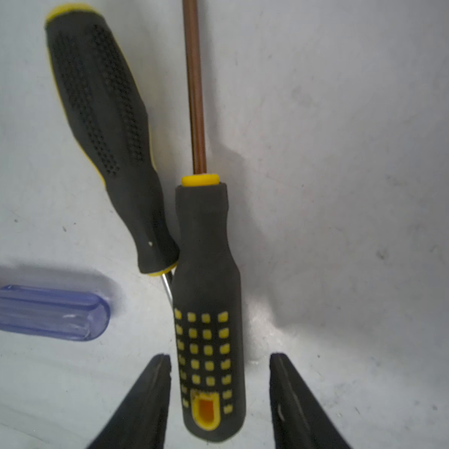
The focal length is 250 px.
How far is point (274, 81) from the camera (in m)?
0.084
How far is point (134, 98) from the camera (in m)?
0.080
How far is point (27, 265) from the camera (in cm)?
12.9
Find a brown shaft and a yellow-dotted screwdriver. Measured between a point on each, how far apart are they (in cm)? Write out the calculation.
Brown shaft: pixel (190, 58), depth ≈ 8.4 cm
Yellow-dotted screwdriver: pixel (103, 105), depth ≈ 7.6 cm
Difference across the image ≈ 3.1 cm
Depth difference = 8.4 - 7.6 = 0.8 cm
Total distance = √(difference across the image² + depth difference²) = √(3.1² + 0.8²) = 3.2 cm
